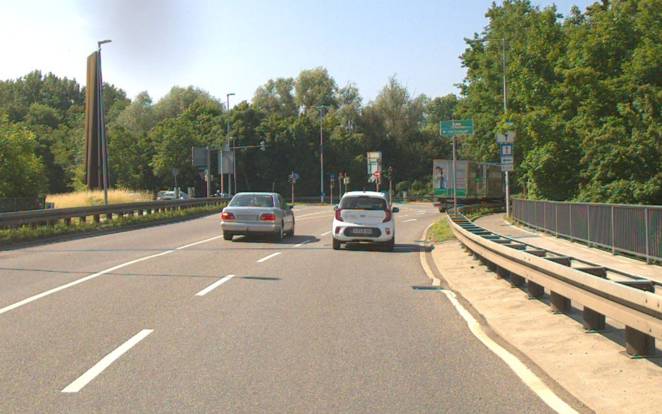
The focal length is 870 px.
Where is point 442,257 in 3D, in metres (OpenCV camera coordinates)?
(2.45, 1.06, 19.44)

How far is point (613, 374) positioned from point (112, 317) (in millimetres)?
5811

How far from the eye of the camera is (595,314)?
8.78 metres

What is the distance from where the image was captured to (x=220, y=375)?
23.3ft

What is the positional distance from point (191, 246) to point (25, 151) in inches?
416

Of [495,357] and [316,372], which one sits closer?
[316,372]

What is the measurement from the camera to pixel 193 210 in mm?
44190

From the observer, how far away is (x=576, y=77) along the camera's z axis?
3560 centimetres

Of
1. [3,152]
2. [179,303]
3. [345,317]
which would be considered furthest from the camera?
[3,152]

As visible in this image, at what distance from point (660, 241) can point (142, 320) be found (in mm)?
9268

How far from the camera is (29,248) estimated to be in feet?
69.7

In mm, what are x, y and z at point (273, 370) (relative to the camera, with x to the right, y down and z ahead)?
(-484, 1297, 7276)

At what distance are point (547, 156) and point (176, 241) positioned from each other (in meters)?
16.4

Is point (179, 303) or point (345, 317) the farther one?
point (179, 303)

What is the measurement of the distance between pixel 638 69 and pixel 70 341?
32.1 metres

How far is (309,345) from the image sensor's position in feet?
28.2

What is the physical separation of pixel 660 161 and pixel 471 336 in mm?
25804

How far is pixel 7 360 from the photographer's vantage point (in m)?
7.55

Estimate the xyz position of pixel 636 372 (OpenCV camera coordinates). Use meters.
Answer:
(2.37, 1.23, 6.90)

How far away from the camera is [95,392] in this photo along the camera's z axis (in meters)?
6.45

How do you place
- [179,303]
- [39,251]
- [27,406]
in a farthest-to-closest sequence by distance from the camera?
[39,251]
[179,303]
[27,406]

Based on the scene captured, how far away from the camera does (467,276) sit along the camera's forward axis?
14.9m
